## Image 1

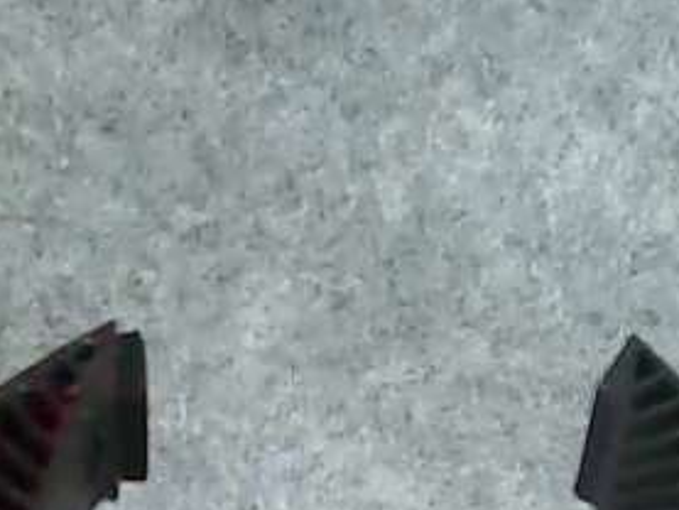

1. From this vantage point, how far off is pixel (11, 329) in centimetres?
Depth: 14.9 centimetres.
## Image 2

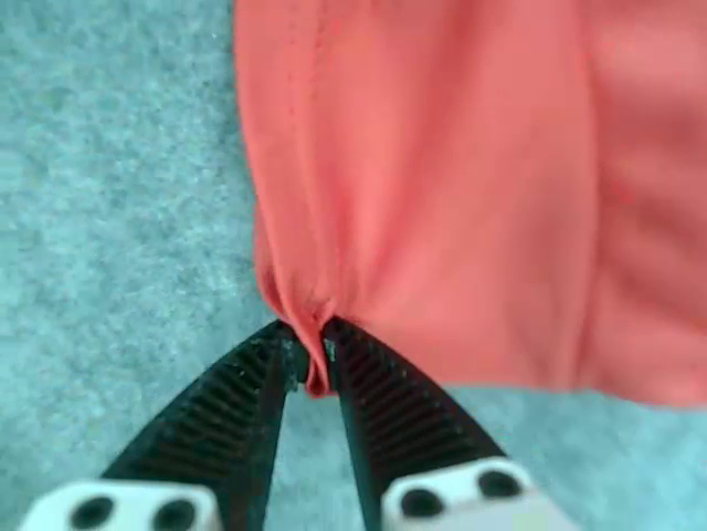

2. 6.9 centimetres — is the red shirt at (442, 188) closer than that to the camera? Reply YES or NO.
NO
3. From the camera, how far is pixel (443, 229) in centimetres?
Around 12.4 centimetres.
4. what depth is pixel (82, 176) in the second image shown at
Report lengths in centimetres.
Approximately 11.8 centimetres.
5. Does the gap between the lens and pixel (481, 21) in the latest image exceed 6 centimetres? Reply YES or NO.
YES
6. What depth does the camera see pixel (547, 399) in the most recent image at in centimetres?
It's about 15.5 centimetres away.
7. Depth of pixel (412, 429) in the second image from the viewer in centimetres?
It's about 9.1 centimetres away.
